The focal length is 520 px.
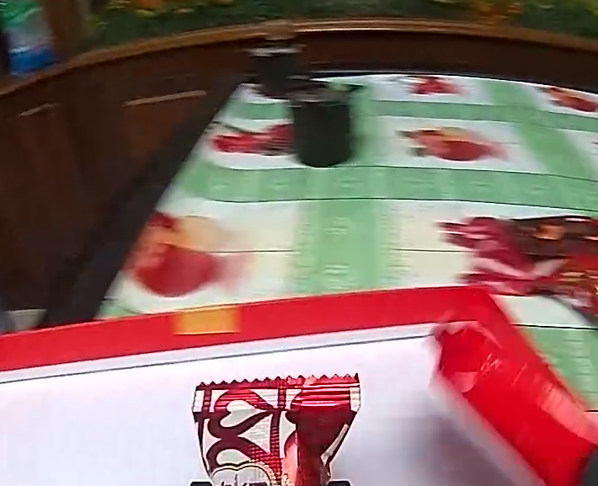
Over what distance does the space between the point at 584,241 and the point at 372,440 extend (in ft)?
0.68

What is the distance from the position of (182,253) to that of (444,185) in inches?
8.08

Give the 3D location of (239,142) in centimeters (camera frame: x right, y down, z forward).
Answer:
(-5.5, -9.7, 48.9)

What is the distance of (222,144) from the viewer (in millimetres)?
480

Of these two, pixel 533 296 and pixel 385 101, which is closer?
pixel 533 296

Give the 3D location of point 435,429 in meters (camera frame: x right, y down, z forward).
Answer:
(0.057, 0.073, 0.197)

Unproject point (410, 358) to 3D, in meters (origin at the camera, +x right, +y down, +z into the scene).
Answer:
(0.052, 0.052, 0.231)

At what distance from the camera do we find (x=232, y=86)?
2.150 ft

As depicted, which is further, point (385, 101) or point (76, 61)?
point (76, 61)

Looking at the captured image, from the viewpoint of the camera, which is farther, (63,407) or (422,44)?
(422,44)

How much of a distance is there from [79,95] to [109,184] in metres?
0.29

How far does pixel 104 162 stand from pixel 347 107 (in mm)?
1200

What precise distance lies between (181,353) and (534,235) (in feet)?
0.76

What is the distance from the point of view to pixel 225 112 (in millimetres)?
559

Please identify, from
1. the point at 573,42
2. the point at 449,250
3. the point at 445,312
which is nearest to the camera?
the point at 445,312

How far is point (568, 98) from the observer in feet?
2.01

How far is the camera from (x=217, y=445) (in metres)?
0.12

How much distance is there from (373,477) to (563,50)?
4.549 feet

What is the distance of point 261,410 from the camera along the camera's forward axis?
4.82 inches

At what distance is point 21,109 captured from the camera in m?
1.25

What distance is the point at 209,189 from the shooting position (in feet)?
1.32

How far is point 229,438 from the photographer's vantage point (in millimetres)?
119

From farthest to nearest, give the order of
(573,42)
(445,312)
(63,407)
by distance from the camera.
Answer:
(573,42), (445,312), (63,407)
